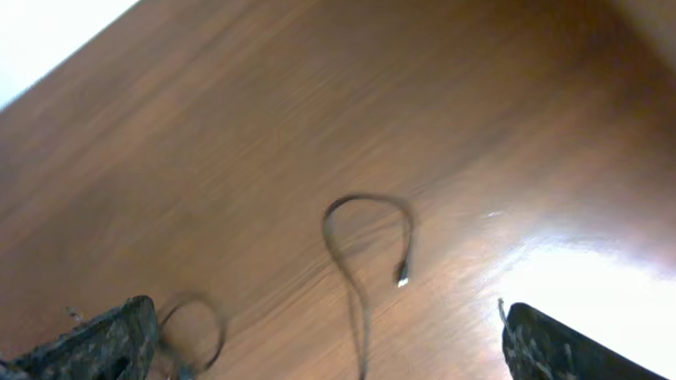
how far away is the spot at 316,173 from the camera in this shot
~0.435 metres
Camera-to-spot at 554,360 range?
~0.075 metres
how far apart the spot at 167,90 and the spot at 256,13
~0.147 metres
